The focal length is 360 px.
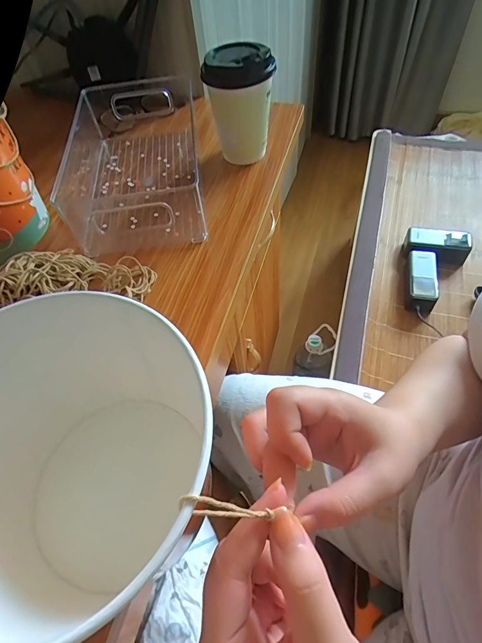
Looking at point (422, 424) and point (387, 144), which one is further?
point (387, 144)

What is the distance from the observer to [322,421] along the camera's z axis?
213 millimetres

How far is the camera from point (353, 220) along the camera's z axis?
1.532 m

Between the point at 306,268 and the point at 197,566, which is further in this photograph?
the point at 306,268

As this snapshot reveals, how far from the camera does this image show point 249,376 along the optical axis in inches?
23.45

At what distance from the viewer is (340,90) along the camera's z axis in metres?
1.894

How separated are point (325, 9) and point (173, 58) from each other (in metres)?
1.480

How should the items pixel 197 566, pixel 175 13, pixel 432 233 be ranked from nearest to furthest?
pixel 197 566 → pixel 175 13 → pixel 432 233

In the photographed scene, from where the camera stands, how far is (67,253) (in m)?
0.368

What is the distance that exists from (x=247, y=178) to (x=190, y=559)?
49.8cm

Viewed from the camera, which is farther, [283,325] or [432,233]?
[283,325]

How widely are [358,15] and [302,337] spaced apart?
156.2 cm

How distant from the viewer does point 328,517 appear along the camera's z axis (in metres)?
0.194

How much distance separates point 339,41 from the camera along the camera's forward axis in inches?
68.20

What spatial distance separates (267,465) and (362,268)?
680mm

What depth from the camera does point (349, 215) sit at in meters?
1.548

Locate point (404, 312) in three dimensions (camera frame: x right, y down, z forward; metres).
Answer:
(0.340, -0.018, 0.756)

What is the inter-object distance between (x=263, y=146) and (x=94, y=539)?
18.85 inches

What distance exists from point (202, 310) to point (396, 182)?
815 mm

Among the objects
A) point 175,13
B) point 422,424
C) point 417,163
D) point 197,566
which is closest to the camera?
point 422,424

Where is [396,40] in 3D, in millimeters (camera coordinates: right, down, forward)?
(673, -1211, 1569)

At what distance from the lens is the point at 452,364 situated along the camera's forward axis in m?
0.354

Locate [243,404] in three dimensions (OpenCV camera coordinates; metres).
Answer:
(0.004, 0.123, 0.537)
